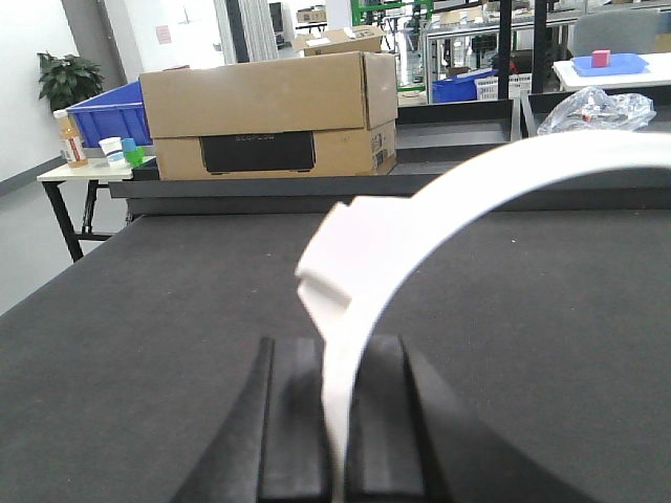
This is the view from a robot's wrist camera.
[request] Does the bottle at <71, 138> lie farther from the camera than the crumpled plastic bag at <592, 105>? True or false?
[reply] true
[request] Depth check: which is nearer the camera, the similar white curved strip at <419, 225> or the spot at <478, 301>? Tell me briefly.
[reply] The similar white curved strip at <419, 225>, I think.
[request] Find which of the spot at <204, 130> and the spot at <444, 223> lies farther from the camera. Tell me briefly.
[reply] The spot at <204, 130> is the more distant one.
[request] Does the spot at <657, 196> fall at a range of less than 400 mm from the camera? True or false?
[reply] false
